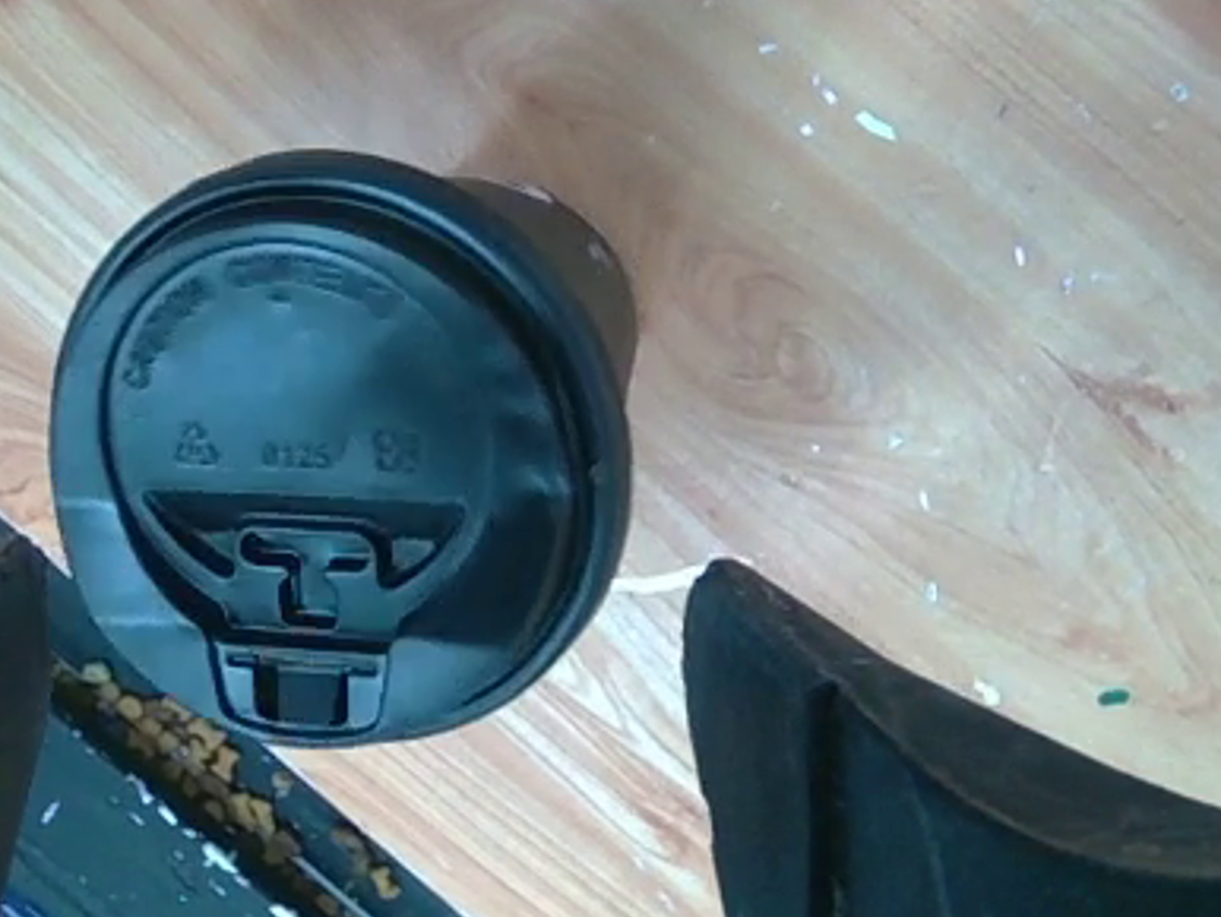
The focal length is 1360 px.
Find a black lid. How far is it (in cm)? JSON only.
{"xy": [343, 396], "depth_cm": 18.5}
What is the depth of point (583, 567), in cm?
18.9
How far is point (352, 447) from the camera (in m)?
0.187
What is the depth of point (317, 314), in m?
0.183
